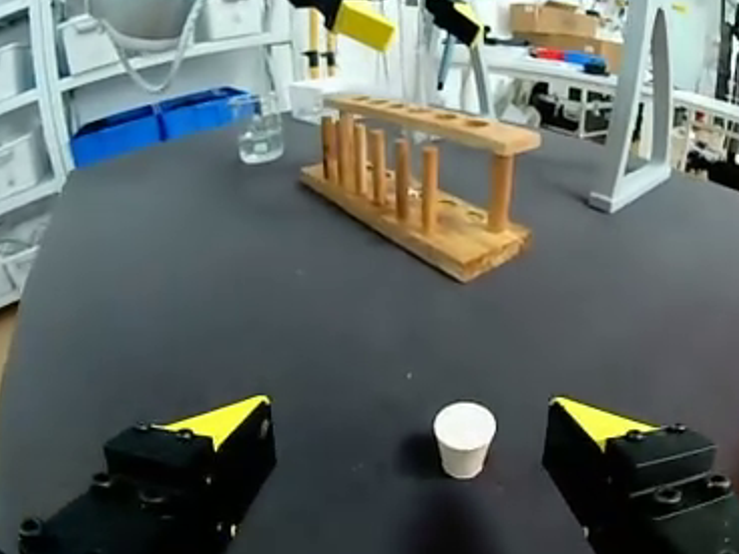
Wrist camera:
Of the spot at (478, 510) and the spot at (276, 474), which sits deeper in the scene? spot at (276, 474)
Work out which of the spot at (547, 504) and the spot at (687, 288) is closer to the camera. spot at (547, 504)
whether the spot at (260, 330) is farther from the viewer than the spot at (593, 81) no
